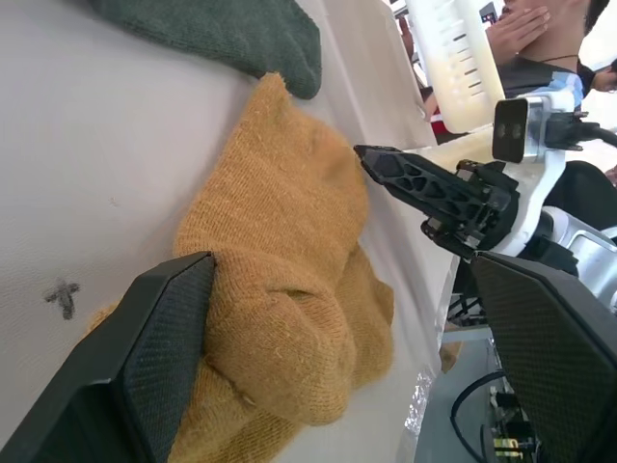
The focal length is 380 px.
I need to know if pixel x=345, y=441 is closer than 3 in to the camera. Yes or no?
No

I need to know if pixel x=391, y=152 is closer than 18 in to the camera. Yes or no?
Yes

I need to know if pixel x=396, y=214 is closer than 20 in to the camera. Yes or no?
Yes

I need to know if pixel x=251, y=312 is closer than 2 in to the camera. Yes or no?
No

